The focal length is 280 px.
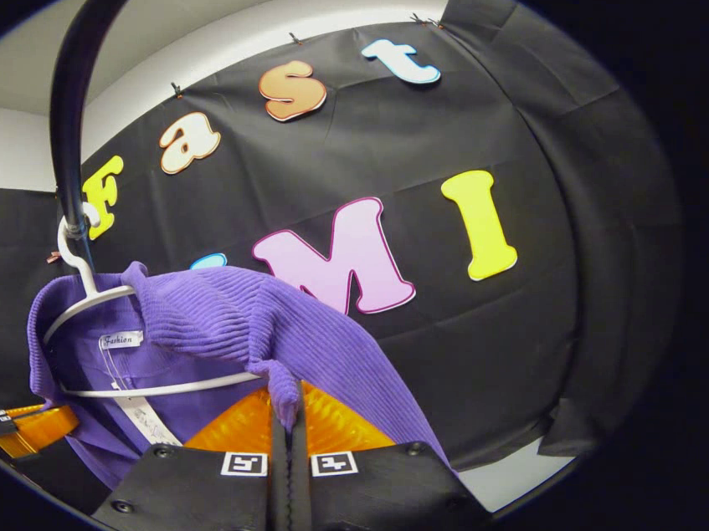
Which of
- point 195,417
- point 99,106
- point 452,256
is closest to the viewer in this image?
point 195,417

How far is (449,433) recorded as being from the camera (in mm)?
668

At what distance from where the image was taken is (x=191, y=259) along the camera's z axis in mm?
654

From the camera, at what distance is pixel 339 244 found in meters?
0.630

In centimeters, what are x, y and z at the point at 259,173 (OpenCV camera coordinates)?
(-24.3, -28.3, 64.7)

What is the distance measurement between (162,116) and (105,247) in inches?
24.10

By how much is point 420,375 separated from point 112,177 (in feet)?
4.204

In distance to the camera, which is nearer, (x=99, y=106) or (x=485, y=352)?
(x=485, y=352)

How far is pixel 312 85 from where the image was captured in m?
0.642

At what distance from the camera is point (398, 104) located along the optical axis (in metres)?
0.638

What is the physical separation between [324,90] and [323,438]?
2.858 feet

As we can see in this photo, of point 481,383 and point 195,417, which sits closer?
point 195,417

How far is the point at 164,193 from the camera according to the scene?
2.143 ft

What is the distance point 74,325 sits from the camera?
0.130 metres

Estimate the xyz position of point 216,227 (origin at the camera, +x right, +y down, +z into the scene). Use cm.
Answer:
(-37.1, -11.8, 65.2)

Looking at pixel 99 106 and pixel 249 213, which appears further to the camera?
pixel 99 106

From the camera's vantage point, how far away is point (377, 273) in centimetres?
62.8

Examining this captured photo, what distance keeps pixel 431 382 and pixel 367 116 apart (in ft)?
2.720

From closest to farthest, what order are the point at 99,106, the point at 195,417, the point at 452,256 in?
1. the point at 195,417
2. the point at 452,256
3. the point at 99,106

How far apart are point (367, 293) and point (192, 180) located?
0.619m

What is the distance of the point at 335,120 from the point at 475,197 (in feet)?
1.434

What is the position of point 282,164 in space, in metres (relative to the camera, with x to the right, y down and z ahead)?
(-0.179, -0.306, 0.646)

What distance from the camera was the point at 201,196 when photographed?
0.652m
